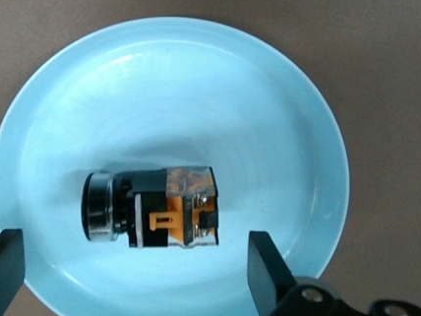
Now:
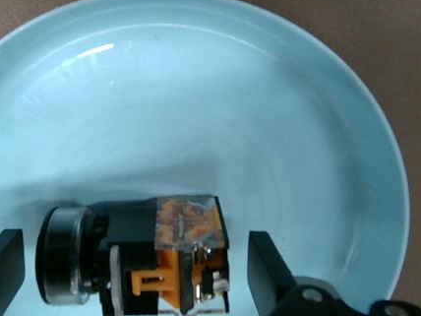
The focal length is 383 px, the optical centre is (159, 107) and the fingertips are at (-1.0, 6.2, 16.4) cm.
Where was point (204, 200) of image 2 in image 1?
[201, 169]
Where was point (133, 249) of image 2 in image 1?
[151, 197]
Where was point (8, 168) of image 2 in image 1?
[57, 144]
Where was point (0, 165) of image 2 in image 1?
[52, 142]
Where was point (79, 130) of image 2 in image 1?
[110, 116]
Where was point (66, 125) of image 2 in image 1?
[101, 113]
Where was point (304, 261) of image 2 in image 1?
[278, 218]
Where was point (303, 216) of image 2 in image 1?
[275, 184]
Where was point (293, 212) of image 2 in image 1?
[268, 180]
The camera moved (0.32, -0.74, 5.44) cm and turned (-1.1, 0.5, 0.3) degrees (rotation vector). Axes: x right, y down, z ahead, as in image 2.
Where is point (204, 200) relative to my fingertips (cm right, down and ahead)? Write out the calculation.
Match in image 1: (201, 169)
Lens distortion: small
Without the rotation = (201, 169) rotated by (1.1, -0.5, -0.3) degrees = (198, 161)
Shift in y = 161 - 200 = -39 px
Pixels from centre = 161 - 107 = 54 px
Depth = (focal length · move down - pixels from centre · move ahead) / shift = (383 · (-0.74) - 54 · 5.44) / (-39) = (-283.42 - 293.76) / (-39) = -577.18 / (-39) = 14.8 cm
Right of the camera = (x - centre x) · depth / focal length = (204 - 159) · 14.8 / 383 = 1.7 cm
Down from the camera = (y - centre y) · depth / focal length = (200 - 107) · 14.8 / 383 = 3.6 cm
From the fingertips = (right, down, depth) - fingertips = (1.7, 3.6, 14.8) - (-1.0, 6.2, 16.4) = (2.7, -2.6, -1.6) cm
Is that point where the fingertips would close? no
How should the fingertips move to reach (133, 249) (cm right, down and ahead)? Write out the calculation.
Match in image 1: (151, 197)
Lens distortion: small
Without the rotation = (151, 197) rotated by (1.1, -0.5, -0.3) degrees = (148, 189)
Shift in y = 189 - 249 = -60 px
Pixels from centre = 189 - 107 = 82 px
Depth = (focal length · move down - pixels from centre · move ahead) / shift = (383 · (-0.74) - 82 · 5.44) / (-60) = (-283.42 - 446.08) / (-60) = -729.5 / (-60) = 12.2 cm
Right of the camera = (x - centre x) · depth / focal length = (133 - 159) · 12.2 / 383 = -0.8 cm
Down from the camera = (y - centre y) · depth / focal length = (249 - 107) · 12.2 / 383 = 4.5 cm
From the fingertips = (right, down, depth) - fingertips = (-0.8, 4.5, 12.2) - (-1.0, 6.2, 16.4) = (0.2, -1.7, -4.2) cm
Is that point where the fingertips would close? no
